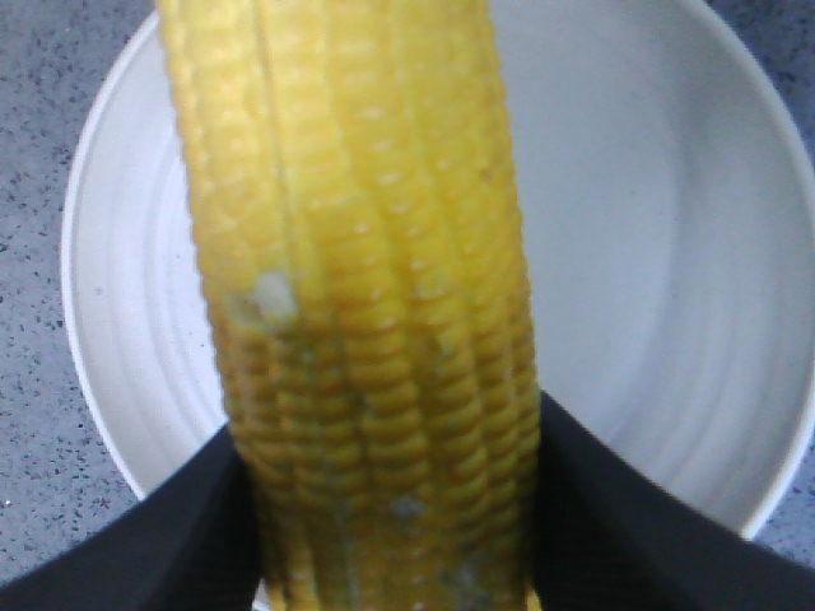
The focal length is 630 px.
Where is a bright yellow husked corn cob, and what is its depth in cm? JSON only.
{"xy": [344, 124], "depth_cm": 7.5}
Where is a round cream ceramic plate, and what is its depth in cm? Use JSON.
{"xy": [666, 172], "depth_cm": 14.9}
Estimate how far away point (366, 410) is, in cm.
8.2
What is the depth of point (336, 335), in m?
0.080
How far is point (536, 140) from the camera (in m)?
0.162
